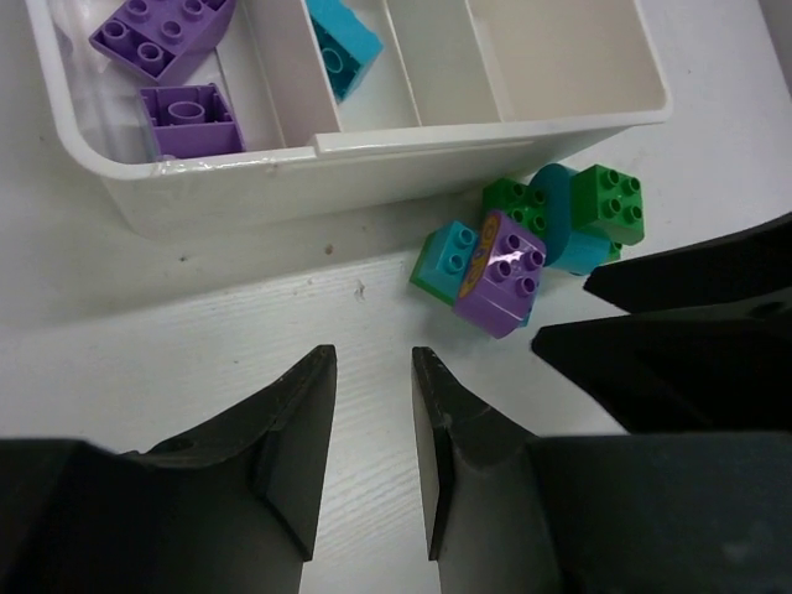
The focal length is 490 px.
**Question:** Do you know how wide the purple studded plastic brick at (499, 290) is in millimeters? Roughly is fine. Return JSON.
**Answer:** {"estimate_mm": 36}

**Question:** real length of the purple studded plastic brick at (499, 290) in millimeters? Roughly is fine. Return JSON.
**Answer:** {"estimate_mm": 57}

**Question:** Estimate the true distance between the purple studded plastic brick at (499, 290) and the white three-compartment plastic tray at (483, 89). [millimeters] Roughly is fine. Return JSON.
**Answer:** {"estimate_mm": 97}

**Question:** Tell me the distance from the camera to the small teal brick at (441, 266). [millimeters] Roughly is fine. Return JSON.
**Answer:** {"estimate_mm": 249}

